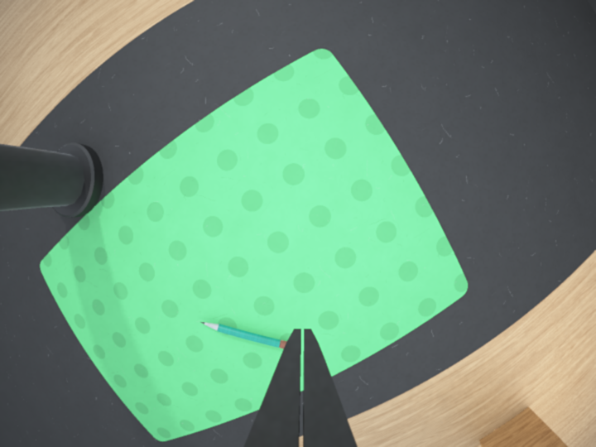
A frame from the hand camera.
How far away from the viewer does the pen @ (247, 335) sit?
11.7in.
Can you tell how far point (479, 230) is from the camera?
11.4in.
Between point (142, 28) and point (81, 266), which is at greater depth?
Point (142, 28).
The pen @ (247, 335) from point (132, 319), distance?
5.8in.
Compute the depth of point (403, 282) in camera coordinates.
11.7in.
